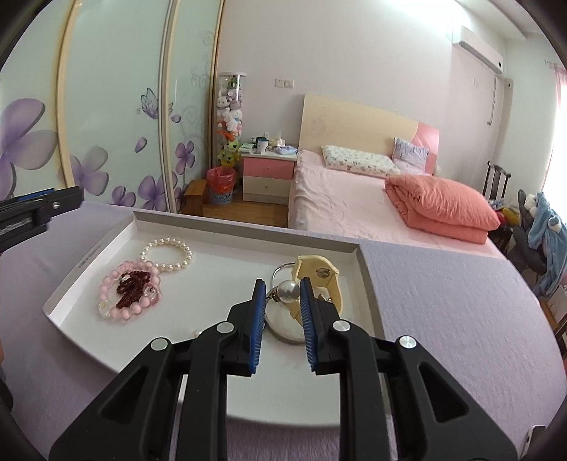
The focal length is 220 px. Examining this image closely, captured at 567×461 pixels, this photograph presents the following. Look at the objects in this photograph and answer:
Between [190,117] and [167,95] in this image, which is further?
[190,117]

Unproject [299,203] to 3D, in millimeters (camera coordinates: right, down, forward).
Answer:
(94, -148, 1165)

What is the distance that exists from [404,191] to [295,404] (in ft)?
4.296

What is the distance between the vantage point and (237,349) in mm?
69

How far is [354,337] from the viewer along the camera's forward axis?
0.069 metres

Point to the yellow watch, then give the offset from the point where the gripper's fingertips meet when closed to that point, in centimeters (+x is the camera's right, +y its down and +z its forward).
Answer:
(316,275), offset (3.5, 1.0, 9.5)

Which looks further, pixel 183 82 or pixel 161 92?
pixel 183 82

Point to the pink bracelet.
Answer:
[117, 312]

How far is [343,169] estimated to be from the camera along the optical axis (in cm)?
160.6

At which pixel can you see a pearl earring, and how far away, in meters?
(288,291), 0.120 meters

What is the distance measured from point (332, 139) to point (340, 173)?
1.801ft

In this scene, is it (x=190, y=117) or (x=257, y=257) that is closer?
(x=257, y=257)

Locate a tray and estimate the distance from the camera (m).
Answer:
(245, 228), 0.272 m

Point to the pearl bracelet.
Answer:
[166,254]

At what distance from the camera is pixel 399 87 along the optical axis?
62.64 inches

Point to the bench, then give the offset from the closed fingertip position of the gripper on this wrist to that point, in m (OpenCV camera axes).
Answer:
(460,319), offset (0.236, 0.081, 0.070)

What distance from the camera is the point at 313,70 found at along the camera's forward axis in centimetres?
162.0

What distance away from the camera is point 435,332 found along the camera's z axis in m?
0.188

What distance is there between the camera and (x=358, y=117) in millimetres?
1769

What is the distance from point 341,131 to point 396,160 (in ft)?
1.934

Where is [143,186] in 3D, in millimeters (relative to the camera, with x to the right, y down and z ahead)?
(-844, -266, 1113)

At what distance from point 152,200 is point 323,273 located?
1383 mm

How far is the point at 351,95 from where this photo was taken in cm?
171.5
